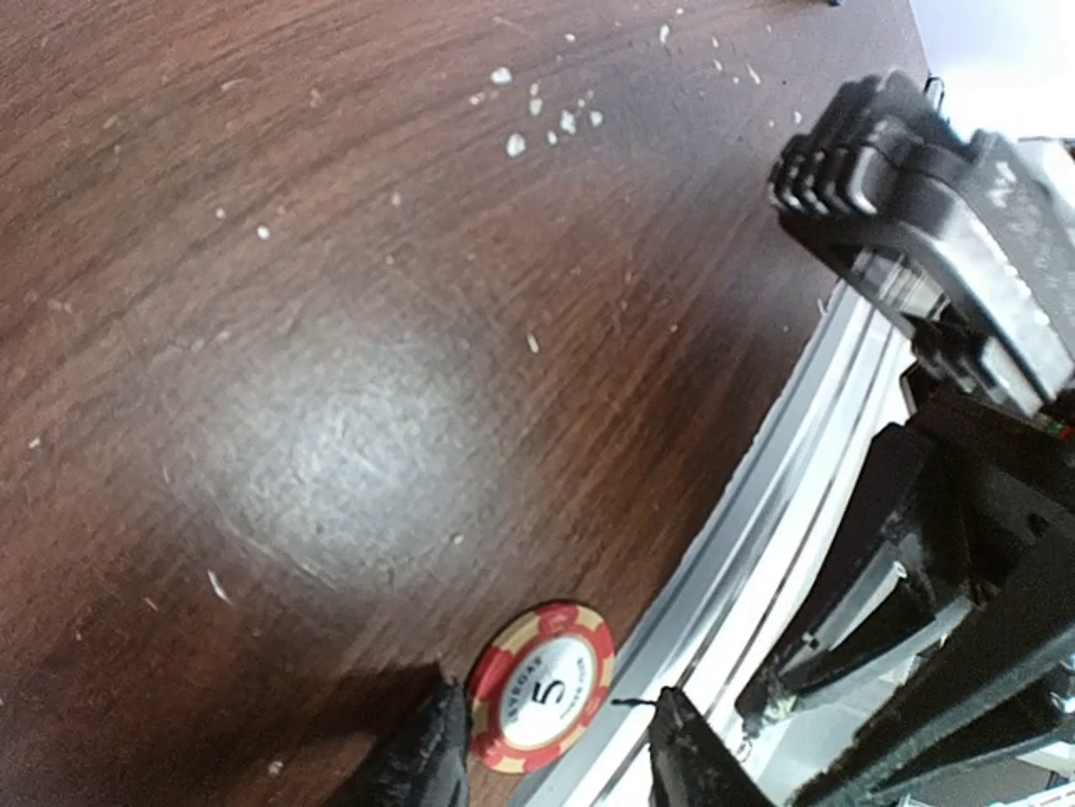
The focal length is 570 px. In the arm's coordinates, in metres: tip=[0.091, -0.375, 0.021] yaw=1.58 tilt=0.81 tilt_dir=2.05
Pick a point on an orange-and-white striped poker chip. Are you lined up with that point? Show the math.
Orange-and-white striped poker chip: pixel (540, 681)
Going straight down, the gripper lands at: (513, 686)
Offset right in the image ≈ 0.007 m
Offset up in the image ≈ -0.001 m
Image right, in the arm's axes = (cos(yaw), sin(yaw)) = (cos(1.58), sin(1.58)) = (-0.009, 1.000)
Image up, in the arm's axes = (-sin(yaw), cos(yaw)) = (-1.000, -0.009)
Move = offset right · image right + offset up · image up = 0.007 · (-0.009, 1.000) + (-0.001) · (-1.000, -0.009) = (0.001, 0.007) m
New position = tip + move = (0.091, -0.375) + (0.001, 0.007) = (0.092, -0.368) m
Length of the move = √(0.001² + 0.007²) = 0.007 m
Lined up (within 0.02 m)? 0.007 < 0.02, so yes
